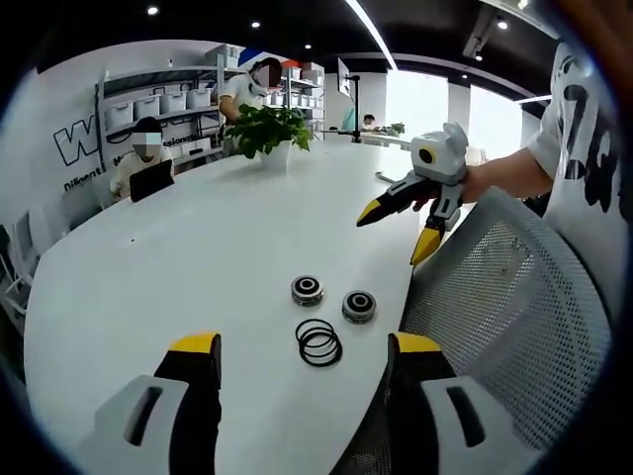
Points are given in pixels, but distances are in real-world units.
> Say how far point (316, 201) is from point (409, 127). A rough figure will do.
around 489 centimetres
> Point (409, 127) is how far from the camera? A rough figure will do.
around 404 centimetres
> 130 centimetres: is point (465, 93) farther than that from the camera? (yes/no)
yes
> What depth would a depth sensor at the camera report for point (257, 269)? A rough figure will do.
around 32 centimetres
